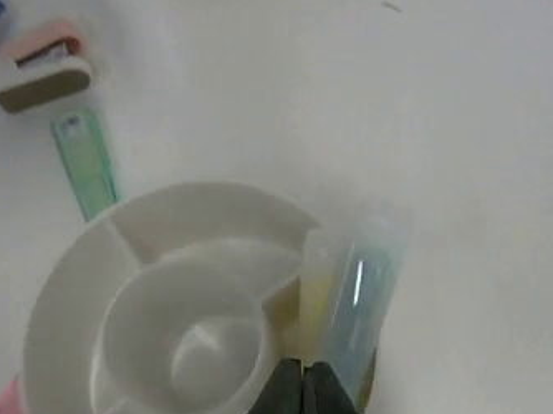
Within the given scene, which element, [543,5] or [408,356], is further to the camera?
[543,5]

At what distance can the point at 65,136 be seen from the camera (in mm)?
399

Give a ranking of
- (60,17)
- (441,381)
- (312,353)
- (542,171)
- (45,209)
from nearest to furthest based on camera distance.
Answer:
(312,353), (441,381), (542,171), (45,209), (60,17)

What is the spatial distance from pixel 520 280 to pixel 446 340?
53 mm

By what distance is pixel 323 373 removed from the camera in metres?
0.131

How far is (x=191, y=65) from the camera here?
42.3cm

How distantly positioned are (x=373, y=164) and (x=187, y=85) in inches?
4.98

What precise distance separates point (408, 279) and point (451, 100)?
0.114 metres

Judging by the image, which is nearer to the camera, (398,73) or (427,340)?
(427,340)

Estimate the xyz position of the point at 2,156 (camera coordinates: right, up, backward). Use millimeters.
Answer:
(-167, 30, -413)

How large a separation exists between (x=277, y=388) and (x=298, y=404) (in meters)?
0.010

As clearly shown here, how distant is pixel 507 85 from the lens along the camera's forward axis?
393mm

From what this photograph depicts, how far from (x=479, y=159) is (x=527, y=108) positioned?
0.146ft

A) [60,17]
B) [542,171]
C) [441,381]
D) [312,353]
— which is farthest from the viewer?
[60,17]

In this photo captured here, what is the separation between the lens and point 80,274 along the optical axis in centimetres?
29.1

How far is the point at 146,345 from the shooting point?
0.904 ft

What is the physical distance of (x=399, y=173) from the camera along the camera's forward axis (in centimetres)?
38.0

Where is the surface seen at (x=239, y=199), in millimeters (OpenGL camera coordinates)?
(-16, 3, -298)

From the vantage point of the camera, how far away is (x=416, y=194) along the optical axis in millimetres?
374

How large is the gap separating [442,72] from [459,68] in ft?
0.033

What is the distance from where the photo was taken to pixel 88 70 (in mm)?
413

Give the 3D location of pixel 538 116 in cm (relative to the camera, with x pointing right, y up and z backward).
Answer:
(15.5, 5.3, -38.3)

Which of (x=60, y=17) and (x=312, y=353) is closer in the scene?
(x=312, y=353)
